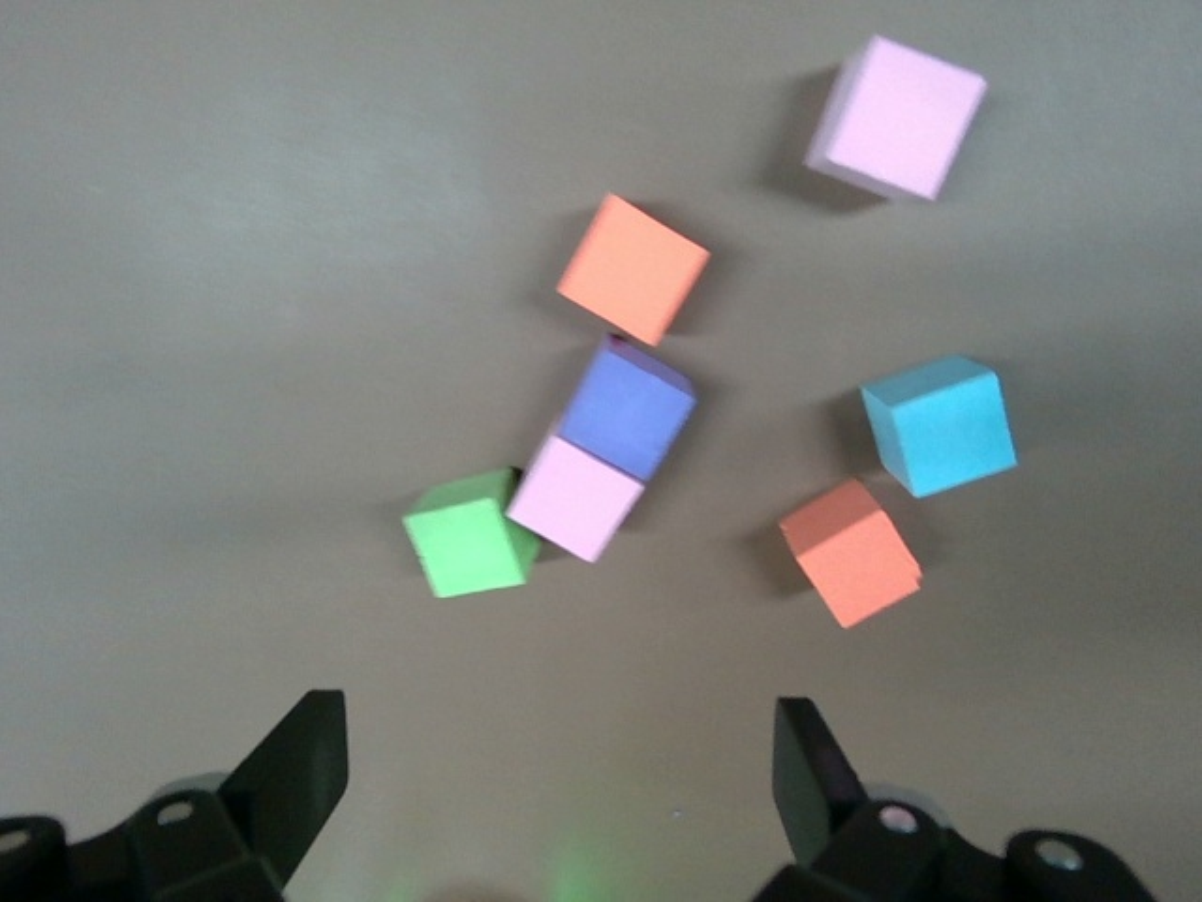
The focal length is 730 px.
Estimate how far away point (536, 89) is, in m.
0.426
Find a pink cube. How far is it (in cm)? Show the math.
Location: (573, 498)
Endpoints: (526, 472), (619, 525)
Apparent span = √((619 − 526)² + (525 − 472)²) = 107 px
Actual span ≈ 6.4 cm
Distance from the camera = focal length × actual span / apparent span = 730 × 6.4 / 107 = 43.7 cm
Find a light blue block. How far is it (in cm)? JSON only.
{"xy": [936, 414], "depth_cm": 41.3}
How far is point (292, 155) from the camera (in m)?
0.444
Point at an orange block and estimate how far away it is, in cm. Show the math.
Location: (631, 271)
Endpoints: (583, 242), (684, 300)
Apparent span = √((684 − 583)² + (300 − 242)²) = 116 px
Actual span ≈ 6.3 cm
Distance from the camera = focal length × actual span / apparent span = 730 × 6.3 / 116 = 39.6 cm
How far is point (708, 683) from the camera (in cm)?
54.6
